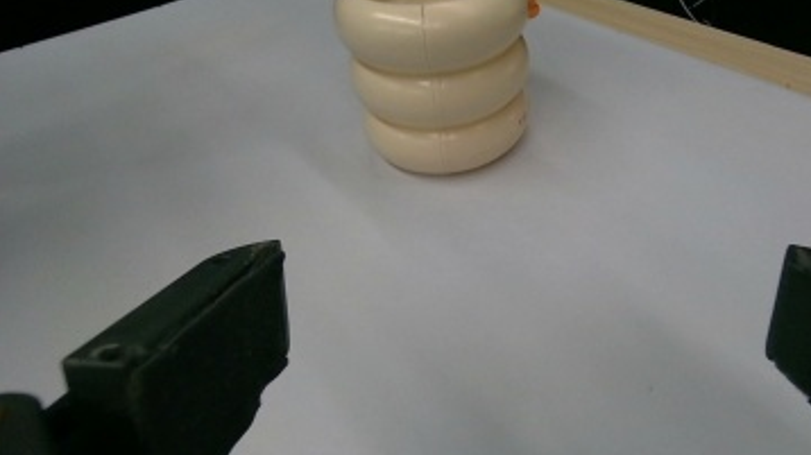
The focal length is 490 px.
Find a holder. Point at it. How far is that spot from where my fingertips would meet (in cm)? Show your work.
Where the fingertips would meet: at (515, 257), depth: about 11.2 cm
Holder: at (436, 59), depth: about 23.4 cm
Forward = object depth - fingertip depth = 23.4 - 11.2 = 12.2 cm
Right of the fingertips: about -2.8 cm
Down from the fingertips: about -8.5 cm
Total distance = sqrt(forward^2 + right^2 + down^2) = sqrt(12.2^2 + (-2.8)^2 + (-8.5)^2) = 15.1 cm
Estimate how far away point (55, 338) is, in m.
0.233
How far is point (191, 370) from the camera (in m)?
0.063
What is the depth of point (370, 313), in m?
0.228
